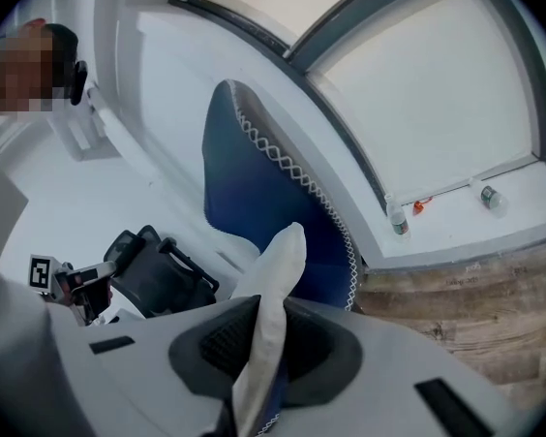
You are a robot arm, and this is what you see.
Does point (394,130) appear closer to the camera than point (219,232) in this picture?
=> yes
Does point (219,209) appear closer to the camera than point (350,223) in this picture?
=> yes
Does point (305,110) appear closer to the camera than point (347,246) in this picture?
=> no
